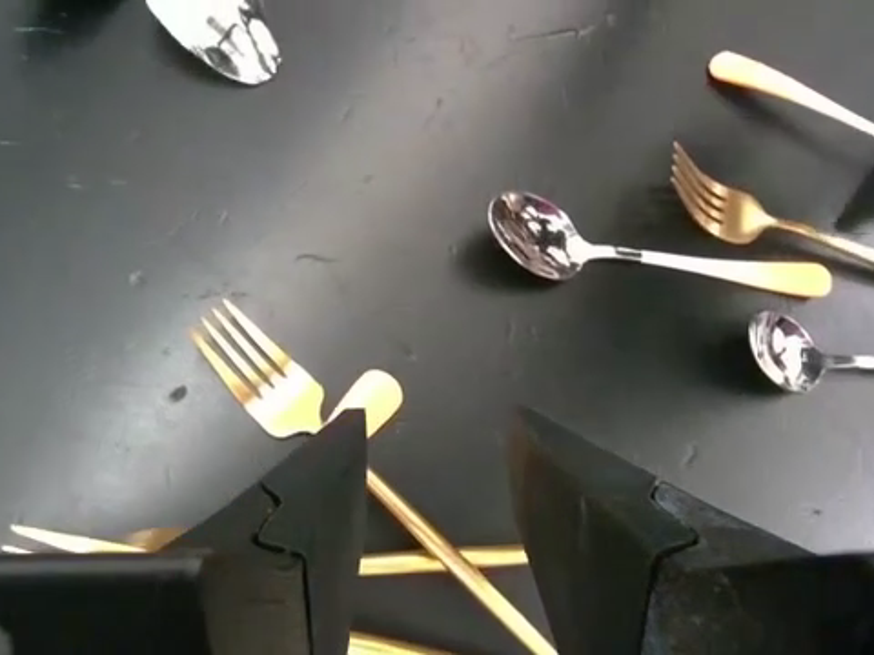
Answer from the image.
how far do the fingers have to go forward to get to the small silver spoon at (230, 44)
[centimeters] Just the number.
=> 17.0
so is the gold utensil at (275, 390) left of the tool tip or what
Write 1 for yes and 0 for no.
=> 1
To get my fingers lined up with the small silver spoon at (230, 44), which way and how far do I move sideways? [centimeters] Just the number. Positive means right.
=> -7.4
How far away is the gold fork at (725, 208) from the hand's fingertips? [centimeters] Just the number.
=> 23.3
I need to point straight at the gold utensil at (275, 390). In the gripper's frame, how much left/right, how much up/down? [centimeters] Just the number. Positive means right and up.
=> (-5.0, -3.8)
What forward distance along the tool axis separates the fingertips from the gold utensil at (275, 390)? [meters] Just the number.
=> 0.099
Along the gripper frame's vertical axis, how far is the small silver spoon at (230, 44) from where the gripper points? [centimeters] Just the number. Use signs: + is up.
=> 8.5
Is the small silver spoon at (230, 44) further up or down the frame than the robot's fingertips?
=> up
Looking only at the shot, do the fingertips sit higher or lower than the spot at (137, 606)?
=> higher
